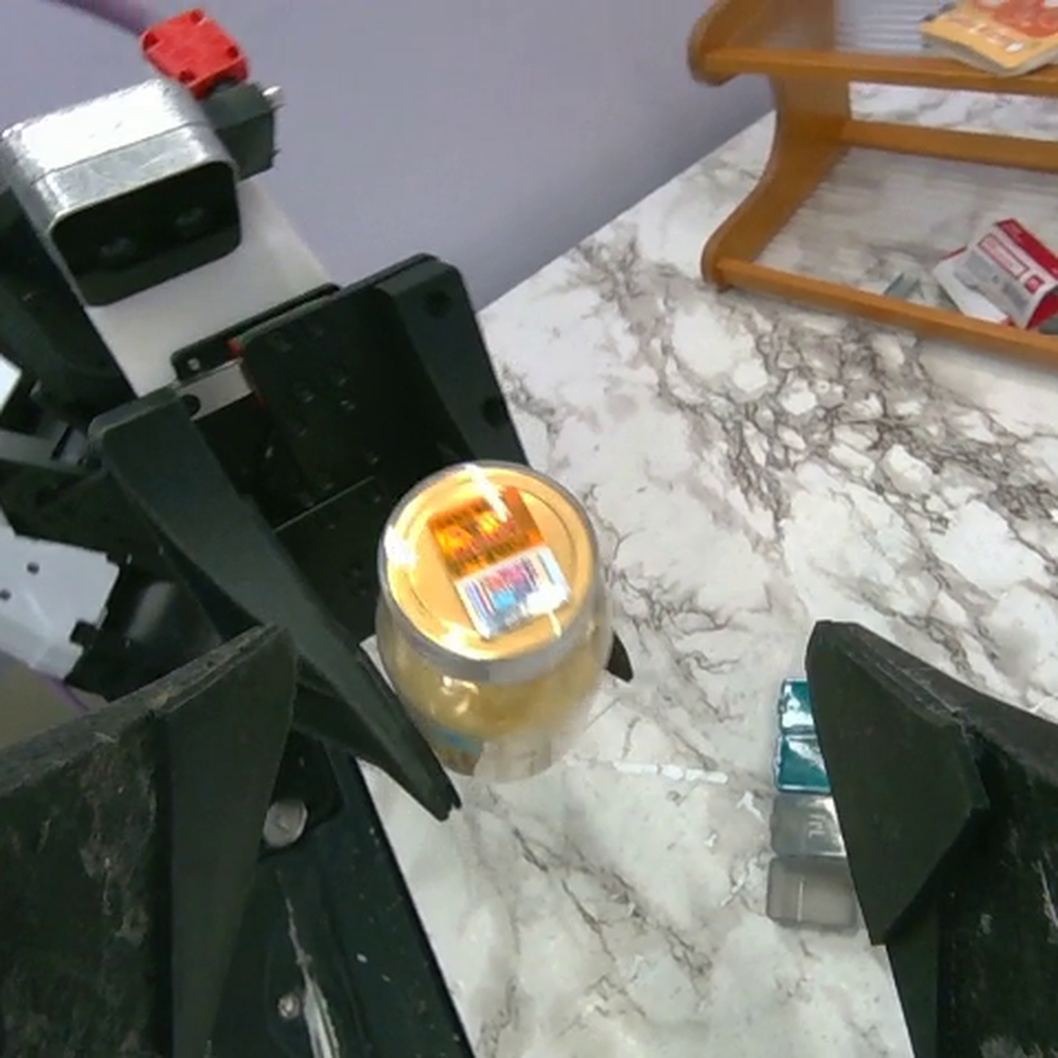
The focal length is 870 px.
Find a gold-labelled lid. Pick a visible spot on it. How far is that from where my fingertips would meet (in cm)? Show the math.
Where the fingertips would meet: pixel (550, 640), depth ≈ 14.9 cm
Gold-labelled lid: pixel (490, 560), depth ≈ 15.4 cm
Ahead = object depth − fingertip depth = 15.4 − 14.9 = 0.5 cm
Right of the fingertips ≈ -1.1 cm
Down from the fingertips ≈ -1.3 cm
Total distance = √(ahead² + right² + down²) = √(0.5² + (-1.1)² + (-1.3)²) = 1.8 cm
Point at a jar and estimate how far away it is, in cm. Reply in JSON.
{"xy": [494, 607], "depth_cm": 15.0}
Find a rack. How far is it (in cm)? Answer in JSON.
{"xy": [774, 38], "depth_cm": 54.3}
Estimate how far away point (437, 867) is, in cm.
46.6
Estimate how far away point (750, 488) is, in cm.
53.6
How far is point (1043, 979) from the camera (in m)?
0.076
